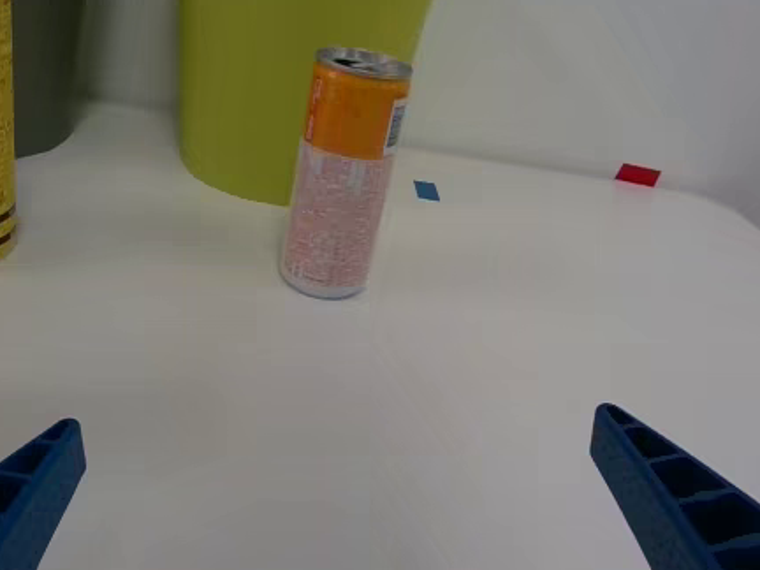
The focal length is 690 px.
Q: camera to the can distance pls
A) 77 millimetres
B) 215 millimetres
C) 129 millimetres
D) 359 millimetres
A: D)
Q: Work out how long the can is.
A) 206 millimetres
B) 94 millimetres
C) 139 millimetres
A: C)
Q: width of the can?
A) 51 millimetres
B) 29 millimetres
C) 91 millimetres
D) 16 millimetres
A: A)
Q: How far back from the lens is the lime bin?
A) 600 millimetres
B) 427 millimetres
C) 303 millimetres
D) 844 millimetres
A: B)
